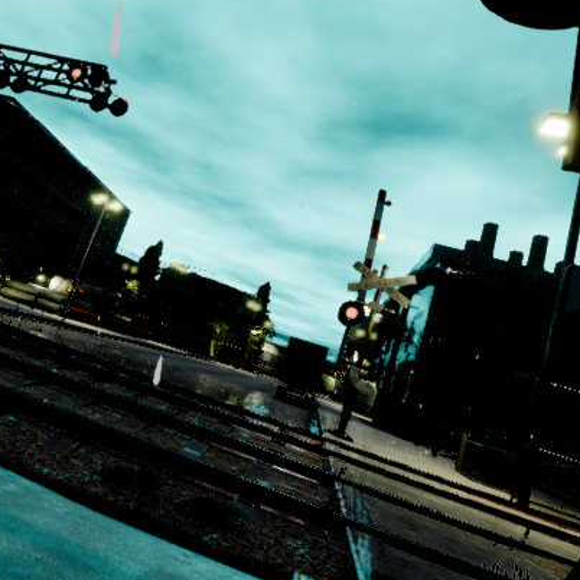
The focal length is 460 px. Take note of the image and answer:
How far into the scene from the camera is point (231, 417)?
890 cm

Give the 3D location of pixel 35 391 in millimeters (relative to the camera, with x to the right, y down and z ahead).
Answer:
(-3614, 1426, 6225)

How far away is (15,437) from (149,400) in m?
4.90

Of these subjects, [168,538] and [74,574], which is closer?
[74,574]

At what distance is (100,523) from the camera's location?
327 centimetres

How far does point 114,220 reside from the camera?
2155 inches

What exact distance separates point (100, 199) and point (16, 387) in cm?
3245

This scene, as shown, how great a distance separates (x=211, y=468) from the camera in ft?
14.7

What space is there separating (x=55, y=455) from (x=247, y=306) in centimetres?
7417

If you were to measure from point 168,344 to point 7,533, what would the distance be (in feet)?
237

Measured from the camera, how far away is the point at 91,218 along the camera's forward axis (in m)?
49.2

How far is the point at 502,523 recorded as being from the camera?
816 centimetres

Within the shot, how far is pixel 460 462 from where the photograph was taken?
16191 millimetres

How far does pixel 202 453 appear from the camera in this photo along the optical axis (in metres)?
6.01

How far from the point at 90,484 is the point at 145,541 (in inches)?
33.2

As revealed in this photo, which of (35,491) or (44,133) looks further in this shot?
(44,133)

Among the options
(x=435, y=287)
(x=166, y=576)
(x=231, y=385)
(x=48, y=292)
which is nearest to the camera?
(x=166, y=576)

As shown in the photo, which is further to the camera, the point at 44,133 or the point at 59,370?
the point at 44,133

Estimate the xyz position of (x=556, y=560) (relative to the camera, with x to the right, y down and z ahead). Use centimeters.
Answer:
(322, 331, 628)

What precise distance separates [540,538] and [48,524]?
7.68 m

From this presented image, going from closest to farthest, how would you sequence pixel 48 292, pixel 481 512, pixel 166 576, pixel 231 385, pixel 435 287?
1. pixel 166 576
2. pixel 481 512
3. pixel 231 385
4. pixel 435 287
5. pixel 48 292

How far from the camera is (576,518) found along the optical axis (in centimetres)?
1517

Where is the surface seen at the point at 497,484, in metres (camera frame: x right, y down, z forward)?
(5.70, 5.42, 14.05)
